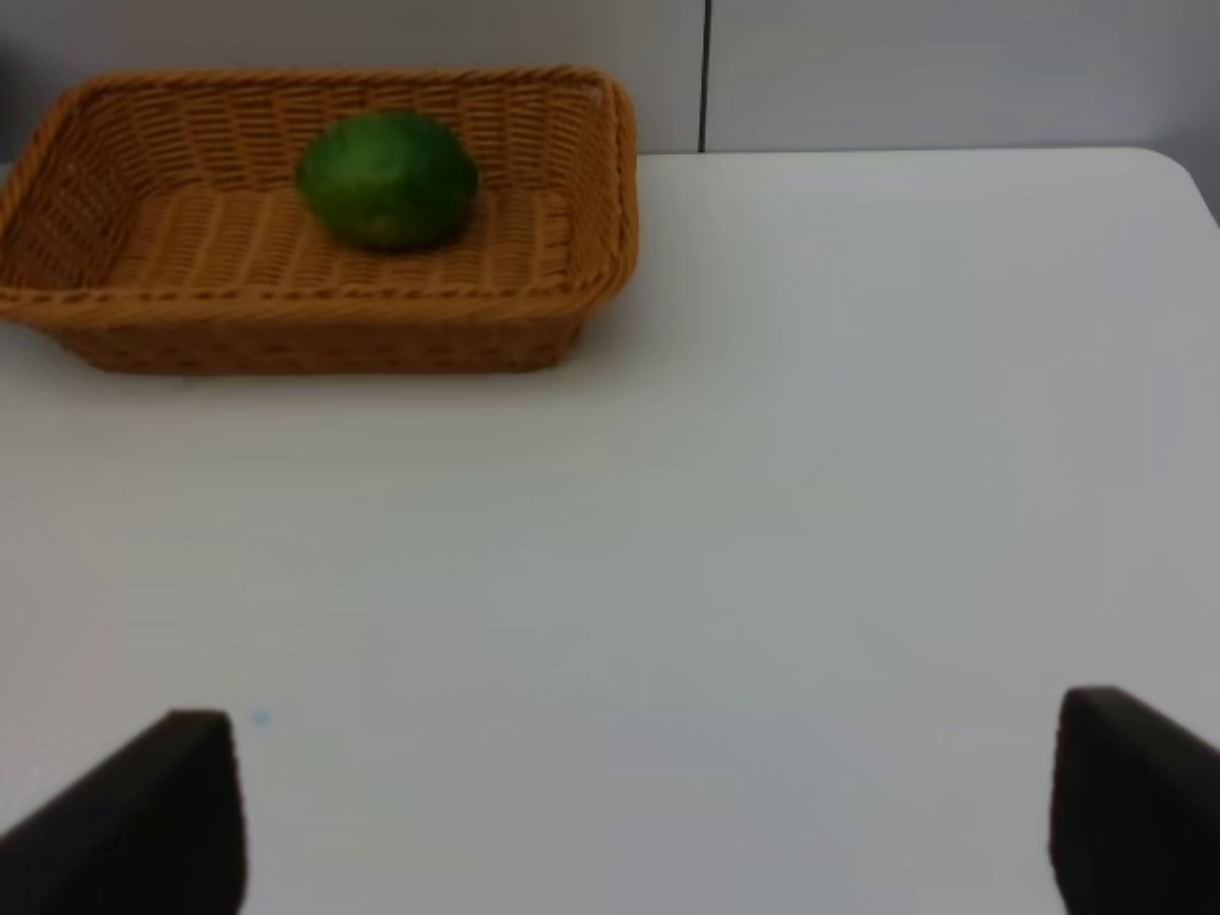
measured depth of the fruit (inches): 22.7
the fruit est. width (inches): 3.6
viewer distance to the basket (inches): 20.6
